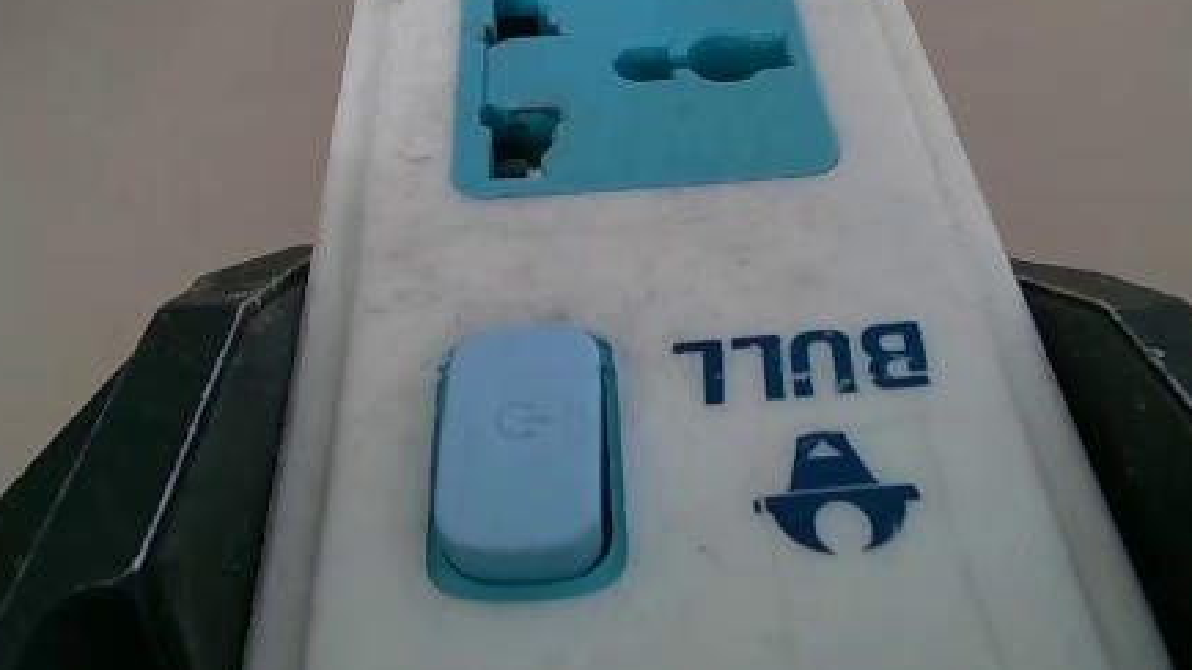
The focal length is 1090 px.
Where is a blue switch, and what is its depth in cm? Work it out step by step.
Position in the image: (523, 457)
Endpoints: (525, 328), (525, 597)
Apparent span = 597 - 328 = 269 px
True span ~ 1.7 cm
Distance = focal length * true span / apparent span = 1090 * 1.7 / 269 = 6.9 cm
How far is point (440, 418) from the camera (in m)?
0.070
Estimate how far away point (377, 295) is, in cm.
8.1
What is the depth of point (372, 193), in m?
0.090
